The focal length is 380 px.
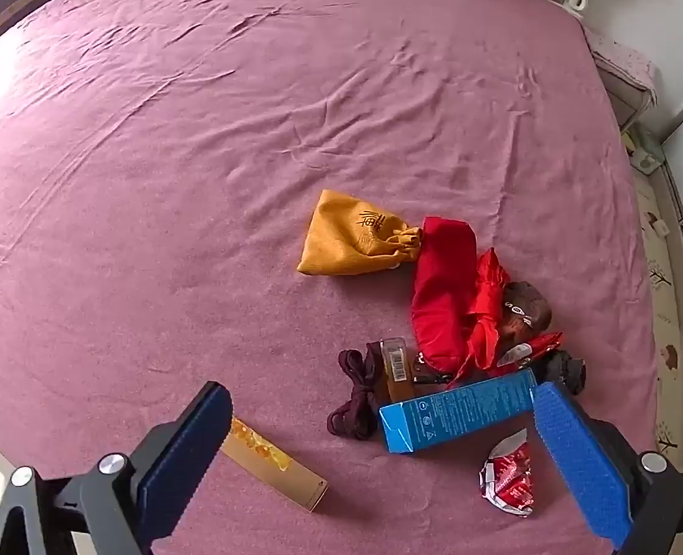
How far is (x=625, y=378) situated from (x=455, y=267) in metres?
0.333

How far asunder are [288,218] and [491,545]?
0.455 m

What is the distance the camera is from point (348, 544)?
0.994ft

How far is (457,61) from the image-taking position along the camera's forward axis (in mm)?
728

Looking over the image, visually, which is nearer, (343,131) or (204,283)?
(204,283)

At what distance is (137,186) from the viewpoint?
0.455 metres

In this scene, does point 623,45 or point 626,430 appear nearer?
point 626,430

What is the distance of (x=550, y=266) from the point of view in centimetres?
49.9

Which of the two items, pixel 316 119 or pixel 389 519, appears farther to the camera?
pixel 316 119

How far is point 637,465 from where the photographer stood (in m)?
0.055

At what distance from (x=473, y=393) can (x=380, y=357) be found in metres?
0.099

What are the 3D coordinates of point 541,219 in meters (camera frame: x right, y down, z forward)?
(0.319, -0.094, 0.539)

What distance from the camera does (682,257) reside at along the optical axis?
1.249 metres

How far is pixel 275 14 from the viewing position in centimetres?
72.0

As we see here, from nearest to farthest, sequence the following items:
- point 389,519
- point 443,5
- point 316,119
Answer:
point 389,519 < point 316,119 < point 443,5

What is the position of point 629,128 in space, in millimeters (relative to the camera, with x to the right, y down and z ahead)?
(1654, -889, 1591)

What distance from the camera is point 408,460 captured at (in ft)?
1.162

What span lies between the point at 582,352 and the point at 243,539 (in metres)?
0.486

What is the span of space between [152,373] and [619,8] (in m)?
2.282

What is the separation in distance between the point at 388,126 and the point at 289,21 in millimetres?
416

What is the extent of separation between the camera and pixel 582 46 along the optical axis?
1023mm

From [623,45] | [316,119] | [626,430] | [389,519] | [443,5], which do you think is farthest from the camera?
[623,45]

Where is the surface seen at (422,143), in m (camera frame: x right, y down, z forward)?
(0.127, -0.217, 0.570)
